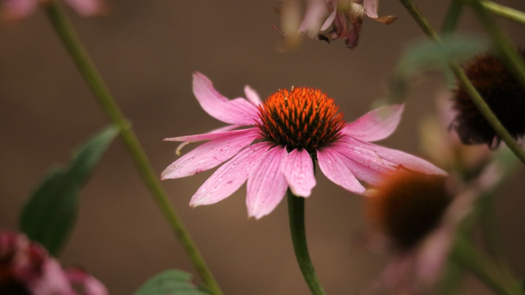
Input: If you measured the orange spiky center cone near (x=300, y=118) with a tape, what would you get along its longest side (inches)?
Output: 1.2 inches
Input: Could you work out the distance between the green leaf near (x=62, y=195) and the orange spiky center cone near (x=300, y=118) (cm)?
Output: 9.3 centimeters
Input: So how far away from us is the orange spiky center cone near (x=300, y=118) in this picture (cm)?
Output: 28.7 centimeters
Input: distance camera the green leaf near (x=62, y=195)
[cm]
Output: 31.2 centimeters
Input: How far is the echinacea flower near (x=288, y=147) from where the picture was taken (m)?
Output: 0.289 meters
